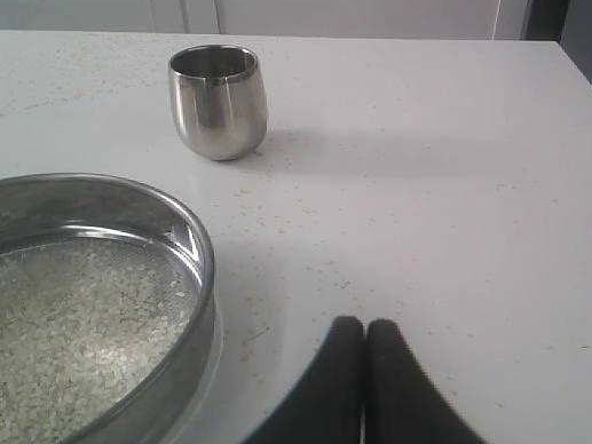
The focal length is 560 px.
Poking the sieve so it moves toward the image's vertical centre line: right or left side? Left
If the camera were level and pointing due north, would the sieve be toward the west or east? West
